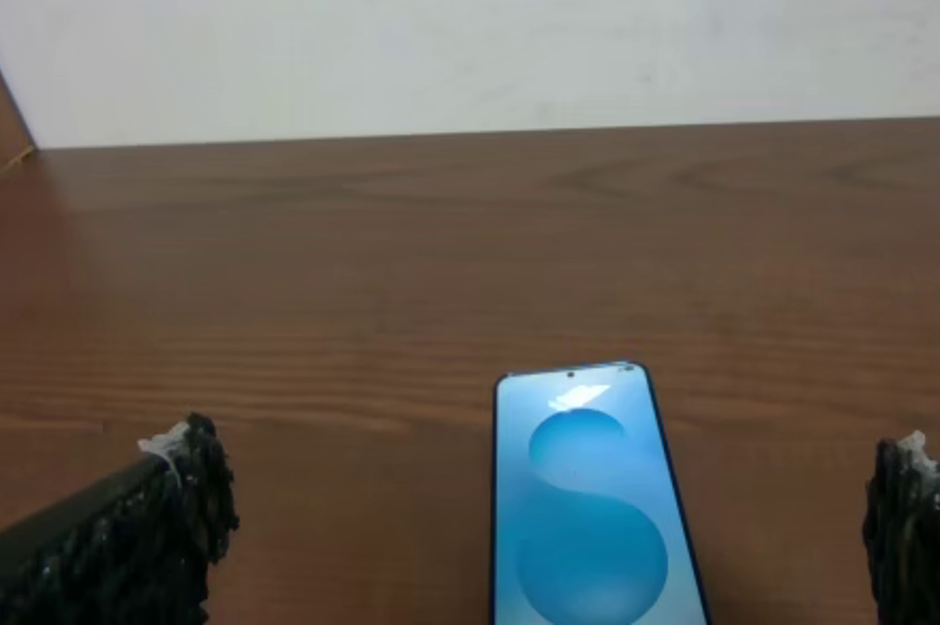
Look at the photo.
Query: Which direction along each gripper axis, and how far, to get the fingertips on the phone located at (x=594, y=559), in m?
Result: 0.015 m right / 0.139 m down / 0.101 m forward.
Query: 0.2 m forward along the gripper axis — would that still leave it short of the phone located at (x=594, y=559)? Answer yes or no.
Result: No.
